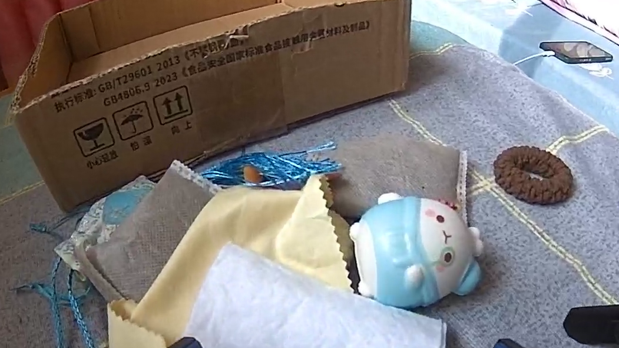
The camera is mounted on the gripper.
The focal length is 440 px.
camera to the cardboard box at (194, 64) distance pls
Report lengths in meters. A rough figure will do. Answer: 0.21m.
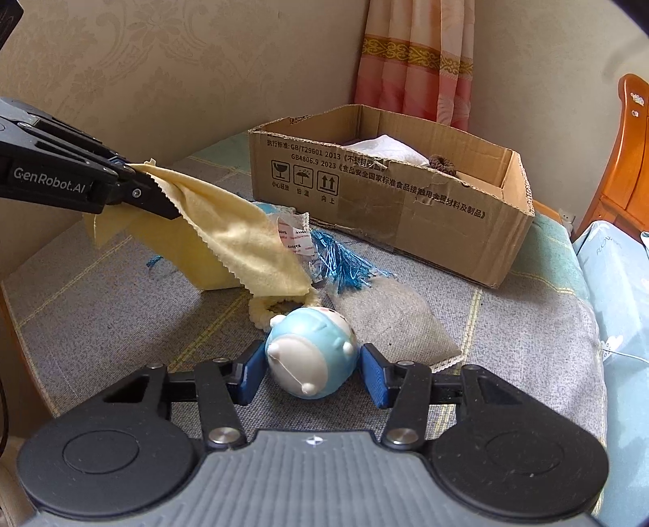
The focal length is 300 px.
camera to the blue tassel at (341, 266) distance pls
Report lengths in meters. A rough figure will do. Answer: 0.21m.
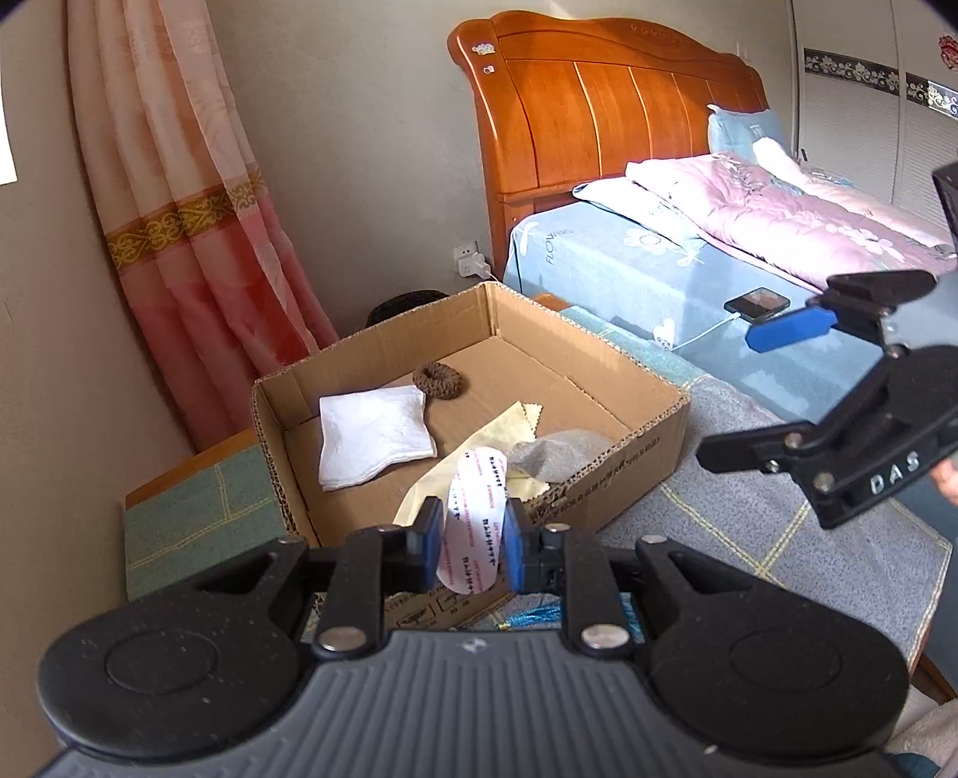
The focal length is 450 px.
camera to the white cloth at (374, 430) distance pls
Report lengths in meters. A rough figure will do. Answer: 0.35m.
